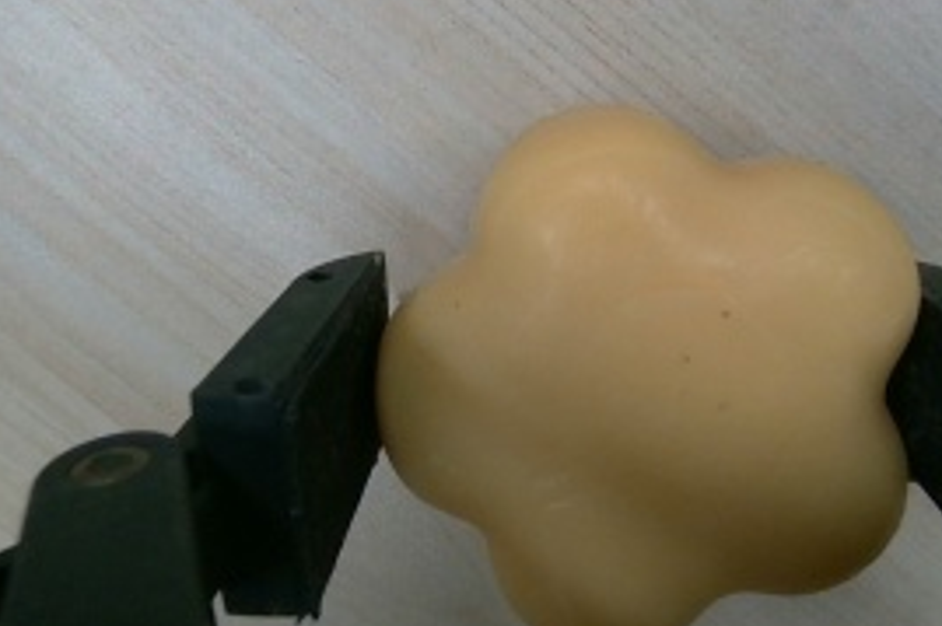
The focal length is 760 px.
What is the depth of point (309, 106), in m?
0.125
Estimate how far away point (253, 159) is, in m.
0.126
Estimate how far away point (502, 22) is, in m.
0.122
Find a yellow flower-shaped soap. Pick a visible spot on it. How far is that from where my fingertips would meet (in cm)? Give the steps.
Where the fingertips would meet: at (622, 302), depth ≈ 11.2 cm
Yellow flower-shaped soap: at (639, 358), depth ≈ 7.8 cm
Forward = object depth − fingertip depth = 7.8 − 11.2 = -3.4 cm
Right of the fingertips ≈ -0.1 cm
Down from the fingertips ≈ 0.4 cm
Straight-line distance = √(forward² + right² + down²) = √((-3.4)² + (-0.1)² + 0.4²) = 3.4 cm
